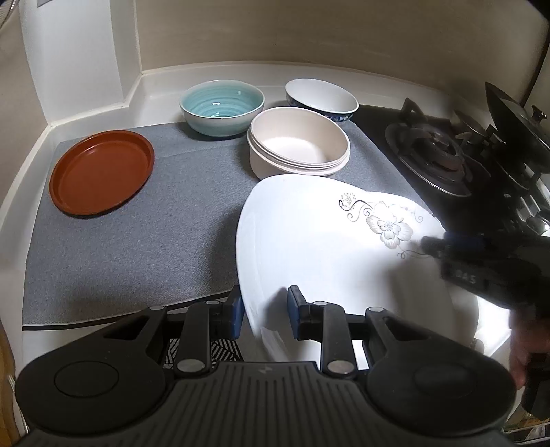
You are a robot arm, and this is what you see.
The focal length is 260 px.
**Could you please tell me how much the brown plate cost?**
Sorry, I can't tell its price.

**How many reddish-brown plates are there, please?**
There is one.

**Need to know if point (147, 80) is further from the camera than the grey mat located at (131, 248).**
yes

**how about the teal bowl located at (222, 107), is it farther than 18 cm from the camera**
yes

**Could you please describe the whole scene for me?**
This is a kitchen counter with a grey mat, where a round reddish-brown plate lies to the left and several bowls are grouped towards the back. A large white piece of dishware with a floral design is in front, close to the black gripper, and a black gas hob is on the right.

